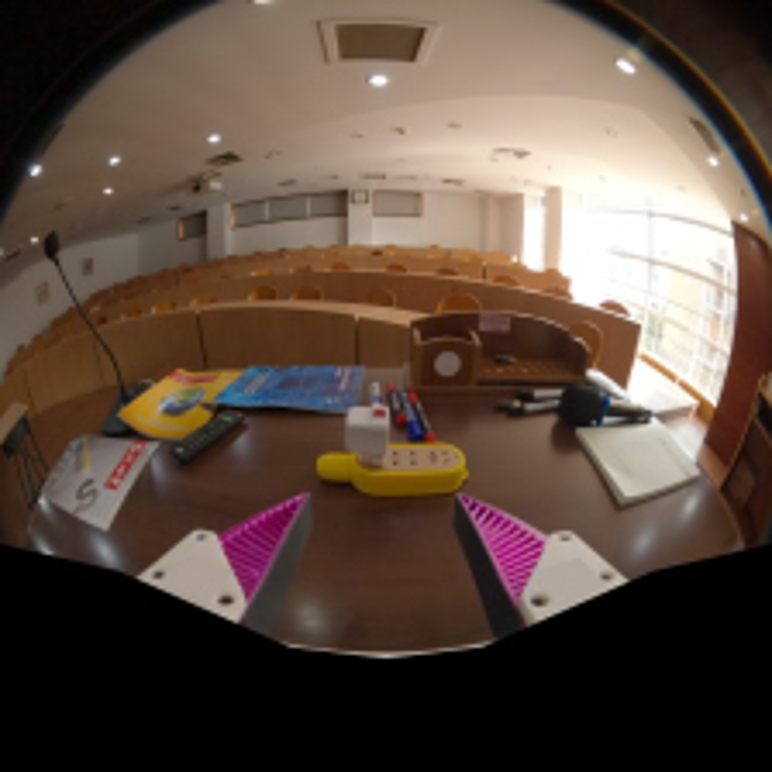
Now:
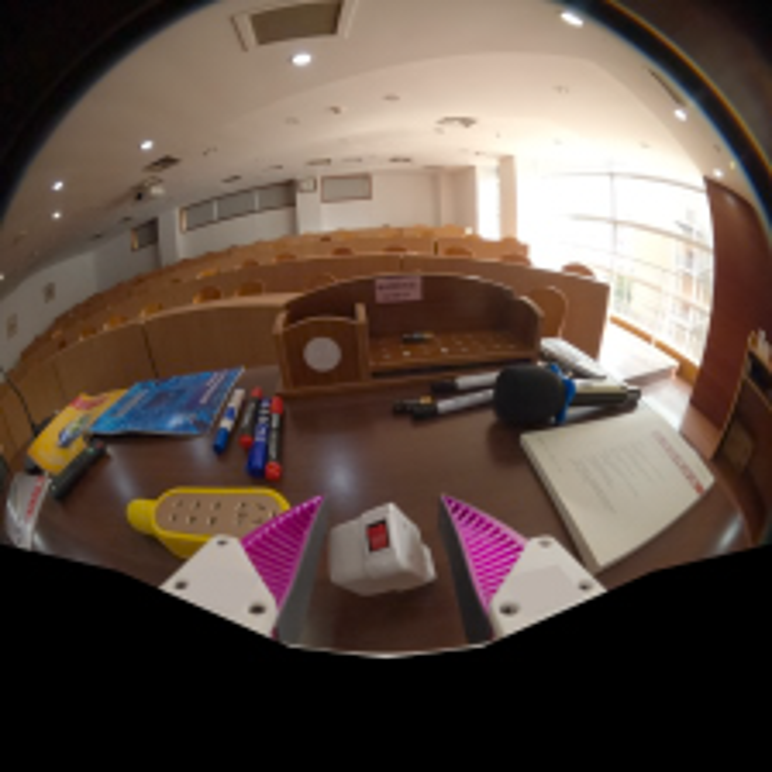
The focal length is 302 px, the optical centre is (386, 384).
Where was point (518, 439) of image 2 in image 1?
[574, 432]
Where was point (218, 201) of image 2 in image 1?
[270, 202]
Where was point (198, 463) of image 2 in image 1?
hidden
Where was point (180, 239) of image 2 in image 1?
[229, 235]
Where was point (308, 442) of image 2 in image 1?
[444, 423]
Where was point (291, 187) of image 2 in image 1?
[344, 197]
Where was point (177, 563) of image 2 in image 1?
[369, 498]
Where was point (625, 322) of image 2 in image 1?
[653, 360]
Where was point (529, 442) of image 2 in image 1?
[581, 433]
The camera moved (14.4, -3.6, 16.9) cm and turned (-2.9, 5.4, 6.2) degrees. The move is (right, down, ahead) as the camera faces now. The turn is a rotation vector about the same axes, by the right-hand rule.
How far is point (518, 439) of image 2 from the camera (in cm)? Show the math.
Same point in image 1: (574, 432)
Lens distortion: too large to triangulate
Estimated depth ≈ 31.5 cm
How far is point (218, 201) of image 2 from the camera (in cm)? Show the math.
Same point in image 1: (270, 202)
Lens distortion: too large to triangulate
Estimated depth ≈ 526.3 cm
